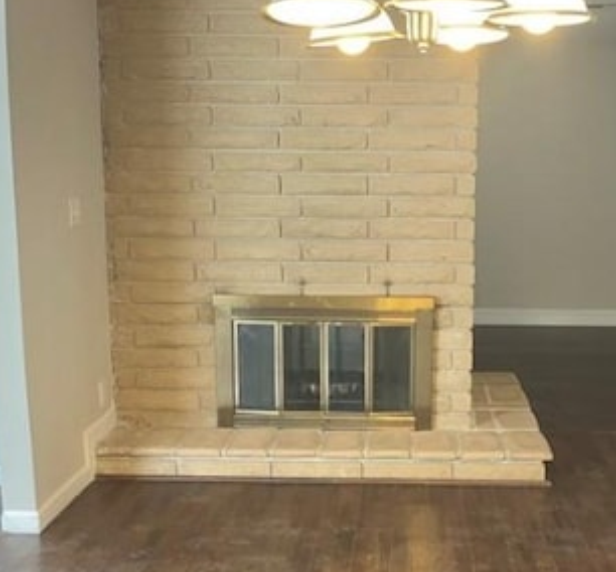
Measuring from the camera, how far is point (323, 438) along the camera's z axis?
14.7ft

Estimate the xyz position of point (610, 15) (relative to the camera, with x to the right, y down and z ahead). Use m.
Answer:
(2.05, -1.82, 6.47)

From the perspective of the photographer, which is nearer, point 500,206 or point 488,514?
point 488,514

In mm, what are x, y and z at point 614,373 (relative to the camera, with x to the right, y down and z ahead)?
(2076, 591, 6330)

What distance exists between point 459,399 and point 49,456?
6.26 ft

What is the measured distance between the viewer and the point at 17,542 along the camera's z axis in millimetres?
3622

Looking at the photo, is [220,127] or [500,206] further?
[500,206]

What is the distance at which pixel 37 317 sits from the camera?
373 centimetres

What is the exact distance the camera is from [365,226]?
178 inches

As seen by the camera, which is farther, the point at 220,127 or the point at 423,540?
the point at 220,127

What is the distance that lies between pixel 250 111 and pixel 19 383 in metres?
1.67

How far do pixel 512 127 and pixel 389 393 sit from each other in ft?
13.2

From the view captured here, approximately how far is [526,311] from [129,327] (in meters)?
4.42

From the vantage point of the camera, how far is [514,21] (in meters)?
2.01

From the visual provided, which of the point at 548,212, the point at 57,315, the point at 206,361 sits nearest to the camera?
the point at 57,315

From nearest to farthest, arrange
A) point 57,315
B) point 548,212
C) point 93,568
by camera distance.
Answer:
point 93,568 → point 57,315 → point 548,212

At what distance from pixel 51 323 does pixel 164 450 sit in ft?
2.73

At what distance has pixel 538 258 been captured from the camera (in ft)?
26.5

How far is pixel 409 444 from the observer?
4.37 metres

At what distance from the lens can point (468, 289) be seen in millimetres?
4521

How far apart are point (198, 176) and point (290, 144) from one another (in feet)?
1.50

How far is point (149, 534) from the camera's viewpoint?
3.67 meters

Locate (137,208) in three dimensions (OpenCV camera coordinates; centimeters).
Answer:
(-79, -36, 460)
